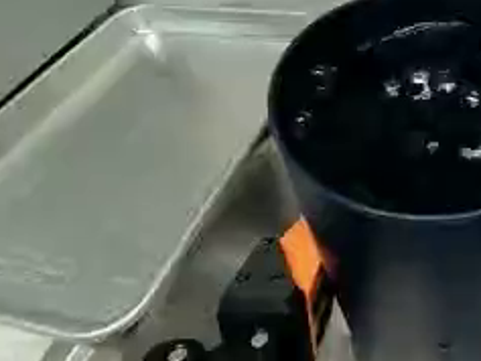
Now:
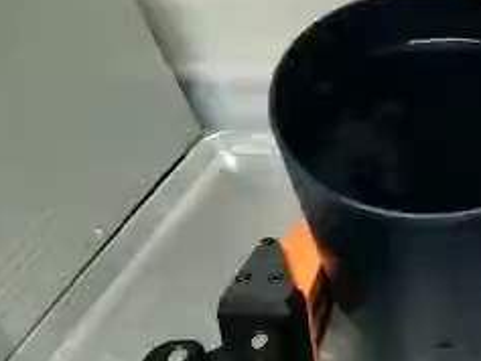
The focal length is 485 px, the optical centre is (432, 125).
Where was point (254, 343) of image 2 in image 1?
on the gripper
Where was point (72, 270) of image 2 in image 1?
out of view
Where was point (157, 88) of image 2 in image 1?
out of view
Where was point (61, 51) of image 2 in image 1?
out of view
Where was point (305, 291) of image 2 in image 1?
on the gripper
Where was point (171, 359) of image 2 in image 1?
on the gripper
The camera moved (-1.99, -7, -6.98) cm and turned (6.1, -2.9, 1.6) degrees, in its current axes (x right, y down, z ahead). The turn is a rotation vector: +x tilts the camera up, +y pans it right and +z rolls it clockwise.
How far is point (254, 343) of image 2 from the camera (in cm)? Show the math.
Same point in image 1: it moves with the camera, so can't triangulate
Depth by eye ~ 11.9 cm
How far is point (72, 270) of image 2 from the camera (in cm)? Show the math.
Same point in image 1: out of view, so can't triangulate
Depth by eye ~ 44.1 cm
